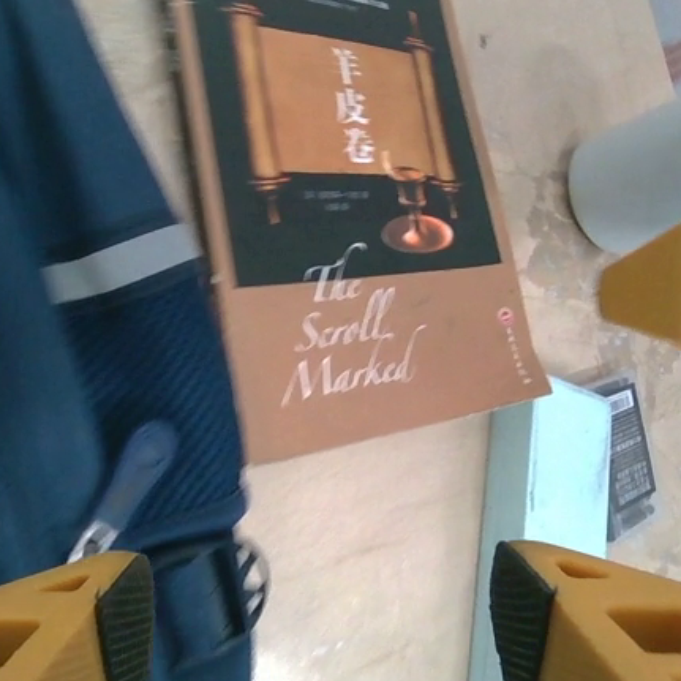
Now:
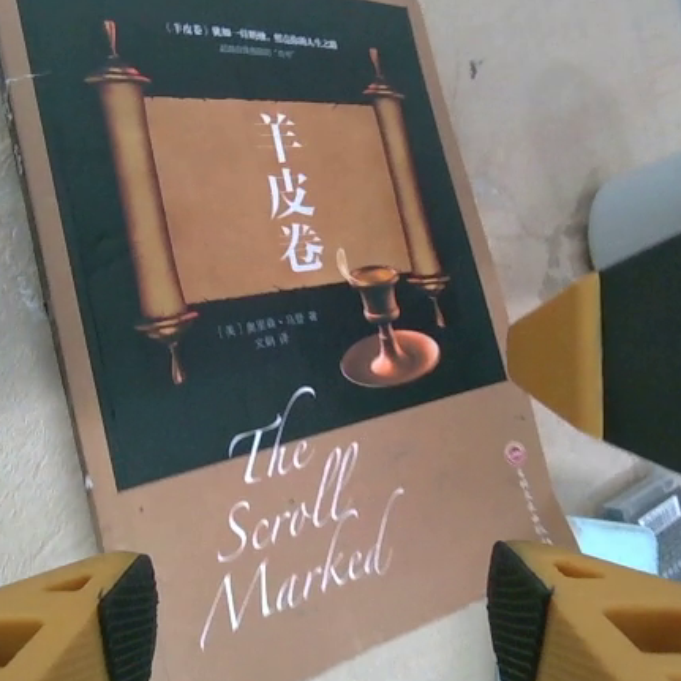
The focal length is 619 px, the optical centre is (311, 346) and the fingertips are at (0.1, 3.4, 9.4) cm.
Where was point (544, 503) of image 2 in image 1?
[526, 355]
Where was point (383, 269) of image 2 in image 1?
[414, 170]
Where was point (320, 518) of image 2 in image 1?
[365, 335]
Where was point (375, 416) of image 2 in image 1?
[406, 272]
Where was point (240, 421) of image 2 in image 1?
[314, 257]
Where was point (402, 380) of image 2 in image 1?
[425, 250]
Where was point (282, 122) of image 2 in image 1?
[348, 56]
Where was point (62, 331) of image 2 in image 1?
[203, 174]
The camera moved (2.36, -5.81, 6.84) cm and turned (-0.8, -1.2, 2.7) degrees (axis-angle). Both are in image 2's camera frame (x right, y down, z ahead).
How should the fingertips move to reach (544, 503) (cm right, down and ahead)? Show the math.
In image 1: (526, 355)
Lens distortion: small
Without the rotation = (526, 355) rotated by (0.8, 1.2, -2.7) degrees = (541, 336)
Parallax in y = 336 - 503 = -167 px
Pixels from centre = 336 - 346 = -10 px
Depth = (focal length * move down - pixels from centre * move ahead) / parallax = (619 * (-5.81) - (-10) * 6.84) / (-167) = (-3596.39 - (-68.4)) / (-167) = -3527.99 / (-167) = 21.1 cm
Right of the camera = (x - centre x) * depth / focal length = (544 - 311) * 21.1 / 619 = 7.9 cm
Down from the camera = (y - centre y) * depth / focal length = (503 - 346) * 21.1 / 619 = 5.4 cm
From the fingertips = (right, down, depth) - fingertips = (7.9, 5.4, 21.1) - (0.1, 3.4, 9.4) = (7.8, 2.0, 11.7) cm
Between the fingers? no
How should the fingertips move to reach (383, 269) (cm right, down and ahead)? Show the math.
In image 1: (414, 170)
Lens distortion: small
Without the rotation = (414, 170) rotated by (0.8, 1.2, -2.7) degrees = (419, 155)
Parallax in y = 155 - 269 = -114 px
Pixels from centre = 155 - 346 = -191 px
Depth = (focal length * move down - pixels from centre * move ahead) / parallax = (619 * (-5.81) - (-191) * 6.84) / (-114) = (-3596.39 - (-1306.44)) / (-114) = -2289.95 / (-114) = 20.1 cm
Right of the camera = (x - centre x) * depth / focal length = (383 - 311) * 20.1 / 619 = 2.3 cm
Down from the camera = (y - centre y) * depth / focal length = (269 - 346) * 20.1 / 619 = -2.5 cm
From the fingertips = (right, down, depth) - fingertips = (2.3, -2.5, 20.1) - (0.1, 3.4, 9.4) = (2.2, -5.9, 10.7) cm
Between the fingers? no
